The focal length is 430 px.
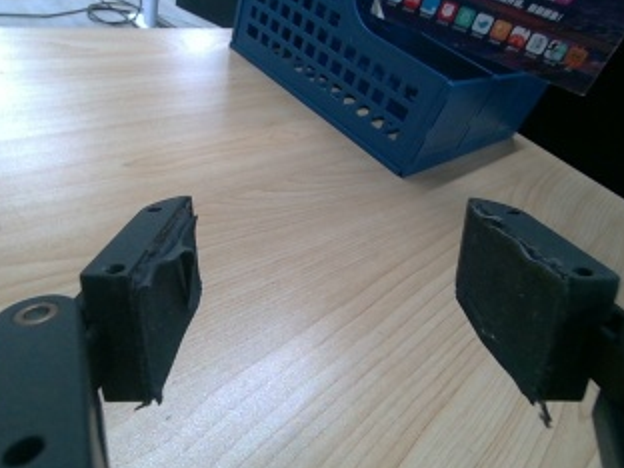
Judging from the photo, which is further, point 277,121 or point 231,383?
point 277,121

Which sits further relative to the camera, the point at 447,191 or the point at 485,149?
the point at 485,149

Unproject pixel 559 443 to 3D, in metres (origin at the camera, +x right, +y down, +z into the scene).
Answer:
(0.126, 0.107, 0.223)

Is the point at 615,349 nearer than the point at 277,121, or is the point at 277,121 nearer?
the point at 615,349

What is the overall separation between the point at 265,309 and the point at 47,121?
0.200 m

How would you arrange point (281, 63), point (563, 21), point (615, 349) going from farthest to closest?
point (281, 63)
point (563, 21)
point (615, 349)

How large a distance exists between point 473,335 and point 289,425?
0.434 ft

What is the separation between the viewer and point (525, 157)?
50.4 centimetres

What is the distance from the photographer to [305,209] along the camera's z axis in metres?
0.301

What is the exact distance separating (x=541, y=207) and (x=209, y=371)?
360 mm

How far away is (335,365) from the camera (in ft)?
0.706

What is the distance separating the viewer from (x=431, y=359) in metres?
0.237

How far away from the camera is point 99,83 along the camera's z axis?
338 millimetres

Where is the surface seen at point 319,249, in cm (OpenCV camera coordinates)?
(0.4, 0.9, 27.5)

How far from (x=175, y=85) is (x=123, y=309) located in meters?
0.346

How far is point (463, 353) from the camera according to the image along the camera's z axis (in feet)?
0.814

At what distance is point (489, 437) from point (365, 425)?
0.215ft

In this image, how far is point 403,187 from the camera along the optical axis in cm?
36.5

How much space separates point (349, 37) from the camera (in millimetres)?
370

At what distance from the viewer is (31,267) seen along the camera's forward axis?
0.659ft

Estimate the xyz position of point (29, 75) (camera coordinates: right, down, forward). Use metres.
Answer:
(-0.213, -0.120, 0.318)

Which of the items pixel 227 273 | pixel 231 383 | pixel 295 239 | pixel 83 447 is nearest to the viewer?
pixel 83 447

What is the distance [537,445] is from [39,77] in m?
0.403
